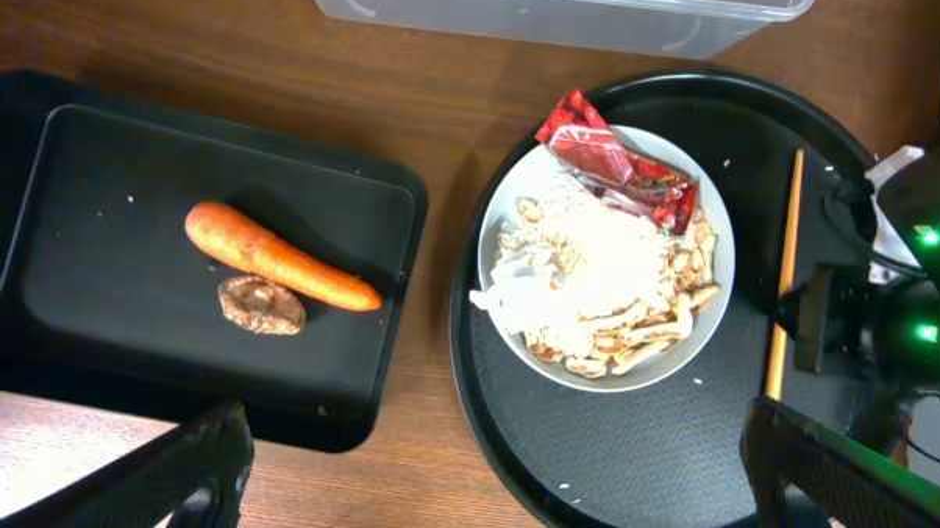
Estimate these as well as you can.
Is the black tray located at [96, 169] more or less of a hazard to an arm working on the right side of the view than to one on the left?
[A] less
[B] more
[A] less
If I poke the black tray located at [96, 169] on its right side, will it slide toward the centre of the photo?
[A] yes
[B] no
[B] no
